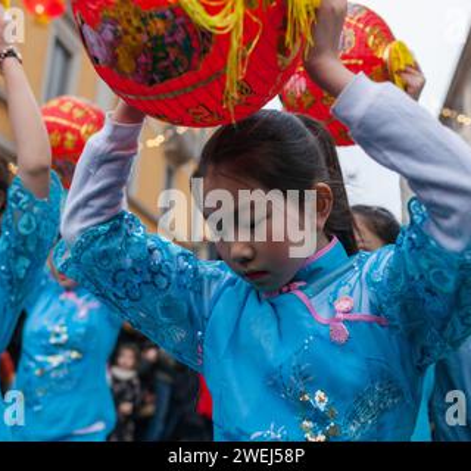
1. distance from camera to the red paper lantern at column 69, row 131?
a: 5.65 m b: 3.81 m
b
